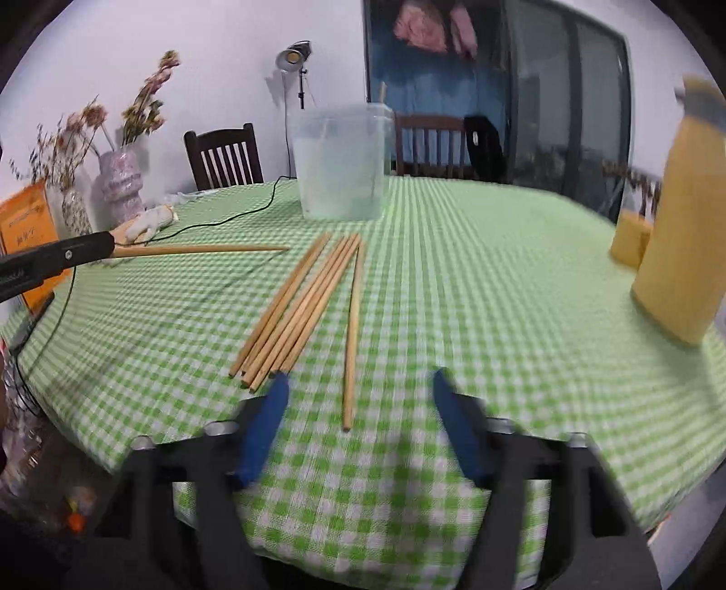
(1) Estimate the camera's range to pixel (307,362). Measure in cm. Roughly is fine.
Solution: Looks like 18 centimetres.
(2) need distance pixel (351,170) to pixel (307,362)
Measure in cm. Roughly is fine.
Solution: Just about 30 centimetres.
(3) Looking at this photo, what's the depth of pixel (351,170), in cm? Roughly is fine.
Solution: It's about 37 centimetres away.
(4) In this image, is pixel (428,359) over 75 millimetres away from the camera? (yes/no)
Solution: Yes.
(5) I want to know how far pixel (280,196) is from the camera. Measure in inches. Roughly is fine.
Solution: I'd estimate 23 inches.
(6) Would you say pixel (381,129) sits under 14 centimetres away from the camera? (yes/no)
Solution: No.
